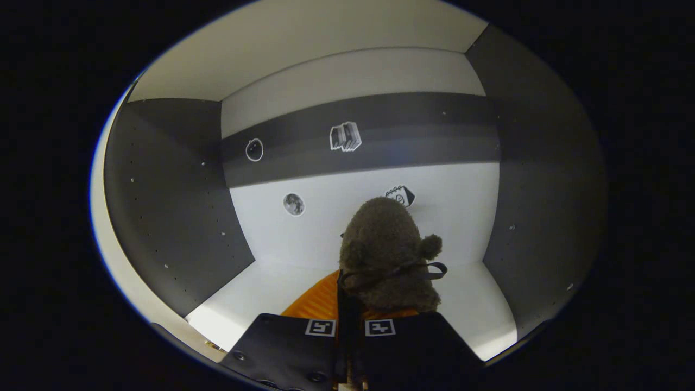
**Question:** If I'm looking through this camera, how far away is the white shelf at [255, 291]? Use a full sentence.
**Answer:** From where the picture was taken, the white shelf at [255, 291] is about 24.6 centimetres away.

**Question:** Can you tell if the spot at pixel [225, 158] is closer to the camera than the back wall at [348, 135]?
**Answer:** no

**Question:** Say how much deeper the spot at pixel [231, 190] sits than the spot at pixel [469, 288]. Use a full sentence.
**Answer:** The difference in camera distance, the spot at pixel [231, 190] minus the spot at pixel [469, 288], is 10.8 centimetres.

**Question:** Estimate the camera's range to the spot at pixel [463, 261]. Use a full sentence.
**Answer:** Along the camera's viewing axis, the spot at pixel [463, 261] is 23.5 centimetres out.

